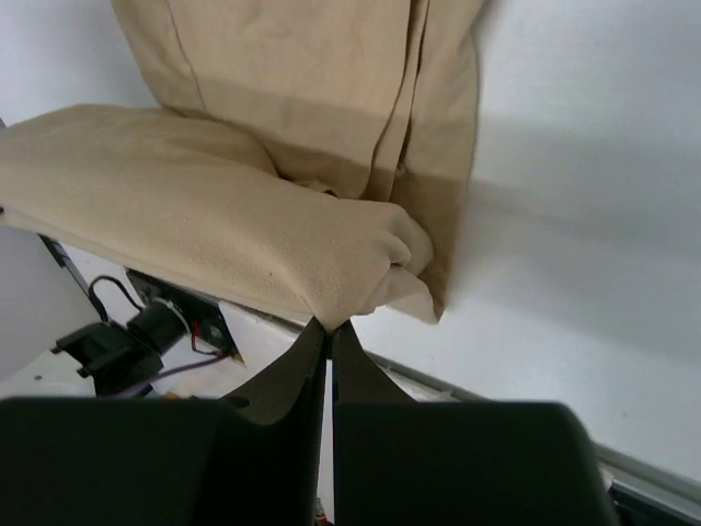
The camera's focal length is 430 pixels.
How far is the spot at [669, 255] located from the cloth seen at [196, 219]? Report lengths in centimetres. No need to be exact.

About 21 centimetres apart.

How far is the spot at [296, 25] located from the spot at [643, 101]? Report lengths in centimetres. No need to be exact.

About 17 centimetres apart.

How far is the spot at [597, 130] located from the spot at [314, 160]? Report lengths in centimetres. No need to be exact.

About 16 centimetres apart.

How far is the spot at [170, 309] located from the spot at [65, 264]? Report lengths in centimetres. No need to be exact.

About 37 centimetres apart.

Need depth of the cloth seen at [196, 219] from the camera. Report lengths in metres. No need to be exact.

I'd say 0.18 metres.

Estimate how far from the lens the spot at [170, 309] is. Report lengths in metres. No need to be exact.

It's 0.55 metres away.

